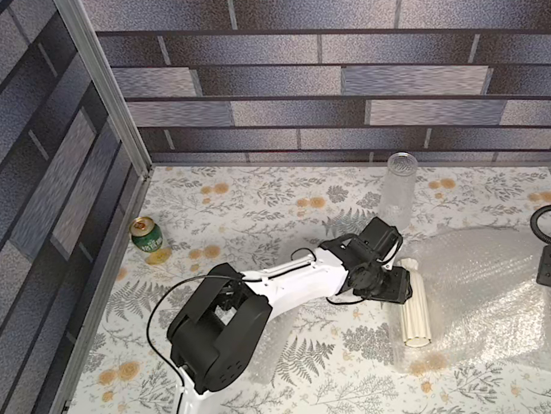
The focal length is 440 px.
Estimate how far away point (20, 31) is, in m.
0.782
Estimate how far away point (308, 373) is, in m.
0.874
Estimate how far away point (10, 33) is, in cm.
75.7
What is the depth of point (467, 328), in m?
0.870
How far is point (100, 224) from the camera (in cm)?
105.5
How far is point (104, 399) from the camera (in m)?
0.845
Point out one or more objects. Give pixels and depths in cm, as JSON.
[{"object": "green drink can", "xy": [146, 235], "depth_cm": 95.3}]
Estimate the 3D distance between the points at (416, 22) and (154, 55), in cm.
60.0
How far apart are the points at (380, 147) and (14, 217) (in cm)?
85.7
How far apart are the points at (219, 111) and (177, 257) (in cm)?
38.6
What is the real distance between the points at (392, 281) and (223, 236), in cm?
46.7
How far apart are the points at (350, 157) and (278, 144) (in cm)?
21.0
